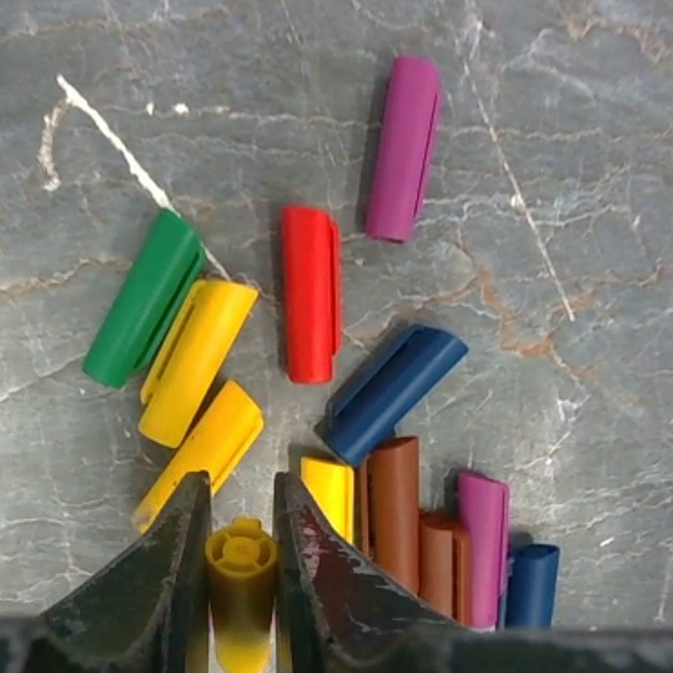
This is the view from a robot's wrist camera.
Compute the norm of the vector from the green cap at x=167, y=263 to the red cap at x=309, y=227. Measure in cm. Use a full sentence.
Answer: In the real scene, the green cap at x=167, y=263 and the red cap at x=309, y=227 are separated by 3.4 cm, point to point.
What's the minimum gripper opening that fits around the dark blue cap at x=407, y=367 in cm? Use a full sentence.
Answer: A grasp on the dark blue cap at x=407, y=367 requires a jaw opening of about 1.6 cm.
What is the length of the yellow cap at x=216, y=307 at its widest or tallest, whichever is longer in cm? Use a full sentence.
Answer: Lengthwise, the yellow cap at x=216, y=307 comes in at around 4.0 cm.
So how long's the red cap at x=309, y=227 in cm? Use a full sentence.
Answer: The longest visible dimension of the red cap at x=309, y=227 is 4.1 cm.
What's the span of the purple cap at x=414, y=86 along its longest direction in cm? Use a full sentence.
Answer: Physically, the purple cap at x=414, y=86 is about 4.3 cm in length.
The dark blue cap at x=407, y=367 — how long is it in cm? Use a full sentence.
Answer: The object referred to as the dark blue cap at x=407, y=367 is roughly 3.9 cm long.
